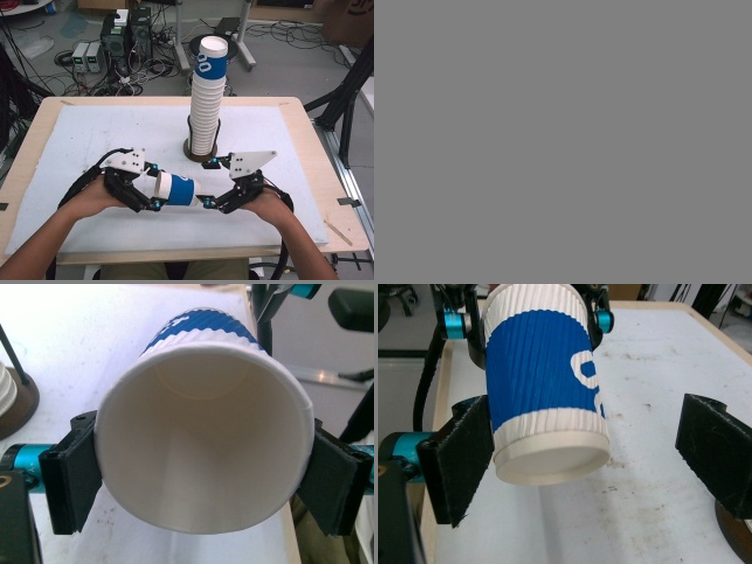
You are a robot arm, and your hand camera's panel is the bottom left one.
The real-world width of the cup near <202, 446> is close to 7 cm.
